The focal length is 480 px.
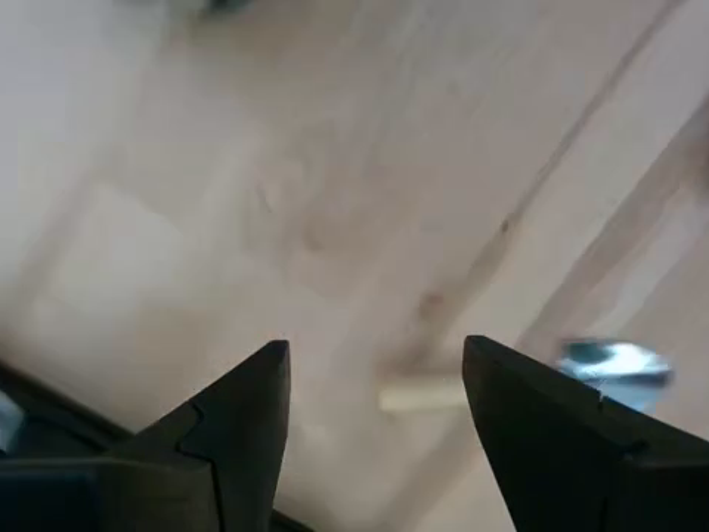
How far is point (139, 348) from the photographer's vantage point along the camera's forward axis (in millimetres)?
255

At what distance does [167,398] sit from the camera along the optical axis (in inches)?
10.34

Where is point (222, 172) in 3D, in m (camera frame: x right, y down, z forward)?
(-0.067, -0.047, 0.238)

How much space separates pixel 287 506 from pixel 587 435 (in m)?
0.261

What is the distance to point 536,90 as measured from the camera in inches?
9.51

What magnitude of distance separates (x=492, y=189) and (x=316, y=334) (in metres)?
0.120

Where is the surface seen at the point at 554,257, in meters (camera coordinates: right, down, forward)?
(0.107, -0.004, 0.262)

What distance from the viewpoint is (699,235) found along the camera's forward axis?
26.5 cm

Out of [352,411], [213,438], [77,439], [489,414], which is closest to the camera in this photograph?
[213,438]

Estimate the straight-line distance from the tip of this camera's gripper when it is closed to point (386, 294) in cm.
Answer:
15.0

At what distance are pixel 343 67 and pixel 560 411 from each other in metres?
0.203

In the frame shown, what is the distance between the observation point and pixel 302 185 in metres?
0.243

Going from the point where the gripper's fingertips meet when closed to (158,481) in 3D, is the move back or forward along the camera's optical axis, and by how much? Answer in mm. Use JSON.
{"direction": "back", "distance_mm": 66}

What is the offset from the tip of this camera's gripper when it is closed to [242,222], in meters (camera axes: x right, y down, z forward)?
(-0.062, -0.043, 0.135)

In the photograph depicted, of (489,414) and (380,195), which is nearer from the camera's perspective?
(489,414)

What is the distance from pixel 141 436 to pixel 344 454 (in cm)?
23.4

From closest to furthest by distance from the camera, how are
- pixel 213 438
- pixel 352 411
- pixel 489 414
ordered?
1. pixel 213 438
2. pixel 489 414
3. pixel 352 411

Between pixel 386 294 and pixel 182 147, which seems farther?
pixel 386 294

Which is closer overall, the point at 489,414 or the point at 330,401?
the point at 489,414

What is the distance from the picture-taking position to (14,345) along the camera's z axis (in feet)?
0.817

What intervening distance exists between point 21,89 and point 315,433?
23.5cm

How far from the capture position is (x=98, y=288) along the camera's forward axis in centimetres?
24.6

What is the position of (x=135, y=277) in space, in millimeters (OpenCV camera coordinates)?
(-116, 6, 246)

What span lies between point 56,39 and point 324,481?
0.273 meters

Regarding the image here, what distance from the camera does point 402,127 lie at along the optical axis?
0.240 metres

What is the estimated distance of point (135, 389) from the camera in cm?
26.0

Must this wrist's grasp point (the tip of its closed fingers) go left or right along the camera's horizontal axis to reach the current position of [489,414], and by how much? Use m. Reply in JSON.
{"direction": "right", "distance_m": 0.022}
